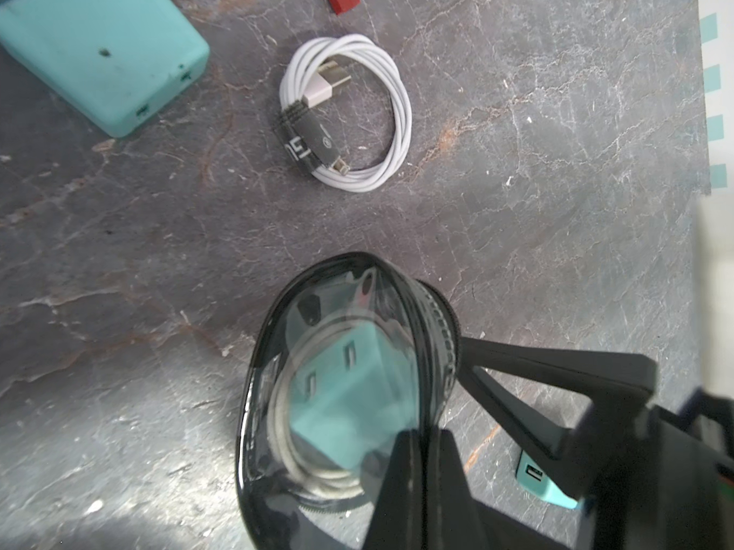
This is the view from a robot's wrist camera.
**Pixel [528, 442] vs pixel [34, 286], which is nearer the lens?
(a) pixel [528, 442]
(b) pixel [34, 286]**
(b) pixel [34, 286]

**Of the tabletop near [514, 214] and pixel [316, 17], is the latter farther from the camera?
(a) No
(b) Yes**
(a) No

**Quick one: depth of pixel [574, 181]?
(a) 26 cm
(b) 13 cm
(c) 50 cm
(d) 96 cm**
(a) 26 cm

**Along the viewing direction, how far away is pixel [22, 431]?
(a) 9 cm
(b) 13 cm
(c) 20 cm**
(b) 13 cm

**Can you see whether pixel [730, 90] or pixel [139, 528] is farther from the camera?
(a) pixel [730, 90]
(b) pixel [139, 528]**
(a) pixel [730, 90]

**In the actual world, the tabletop near [514, 214] is how far from pixel [730, 90]?
(a) 23 cm
(b) 43 cm
(c) 12 cm**
(b) 43 cm

